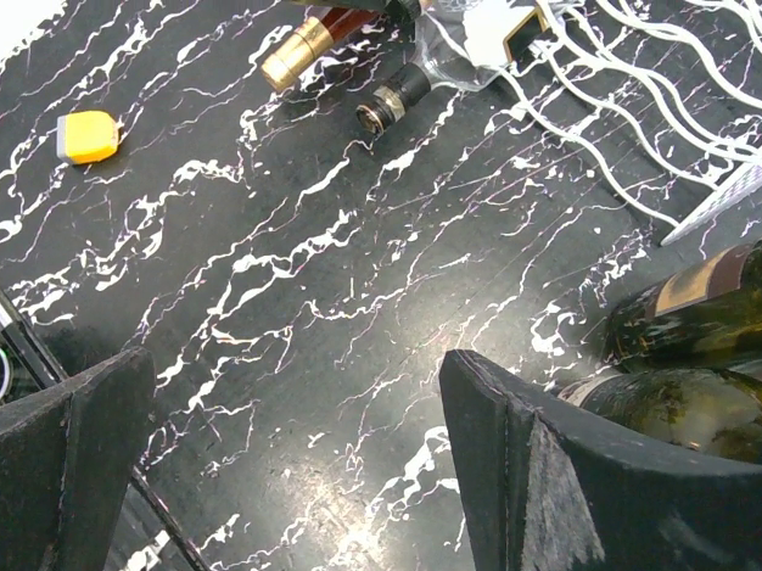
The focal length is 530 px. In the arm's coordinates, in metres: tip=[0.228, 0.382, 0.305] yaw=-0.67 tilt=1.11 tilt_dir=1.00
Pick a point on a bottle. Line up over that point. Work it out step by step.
Bottle: pixel (743, 315)
Going straight down, the gripper lands at: (376, 400)
Offset right in the picture: about 0.185 m
Offset up in the picture: about 0.029 m
Picture right, in the arm's axes = (cos(yaw), sin(yaw)) = (cos(-0.67), sin(-0.67)) = (0.784, -0.621)
Picture up, in the arm's axes = (-sin(yaw), cos(yaw)) = (0.621, 0.784)
Move = offset right * picture right + offset up * picture up = 0.185 * (0.784, -0.621) + 0.029 * (0.621, 0.784) = (0.163, -0.092) m
Target = tip + move = (0.228, 0.382) + (0.163, -0.092) = (0.391, 0.290) m
Length of the move = sqrt(0.163^2 + (-0.092)^2) = 0.187 m
Lined up before the move (within 0.02 m)? 0.187 >= 0.02, so no
